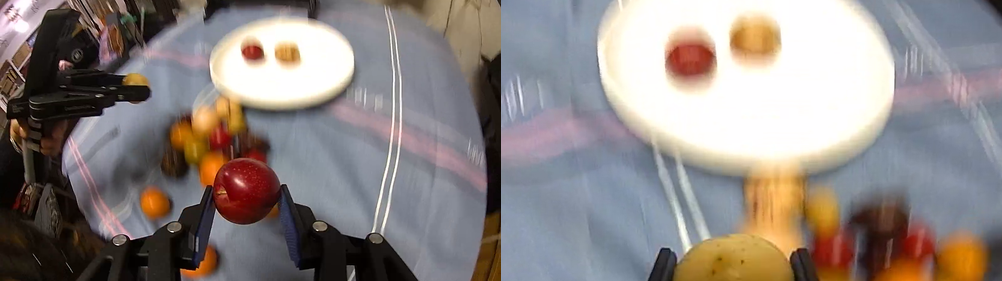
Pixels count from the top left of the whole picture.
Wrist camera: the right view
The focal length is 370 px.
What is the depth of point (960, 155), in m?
0.294
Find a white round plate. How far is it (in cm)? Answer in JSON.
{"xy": [635, 94], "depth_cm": 28.0}
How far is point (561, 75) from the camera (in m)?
0.301
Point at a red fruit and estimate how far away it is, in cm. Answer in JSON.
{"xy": [691, 60], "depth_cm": 27.6}
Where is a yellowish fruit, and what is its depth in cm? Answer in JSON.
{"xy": [756, 37], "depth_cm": 29.8}
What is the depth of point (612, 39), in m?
0.294
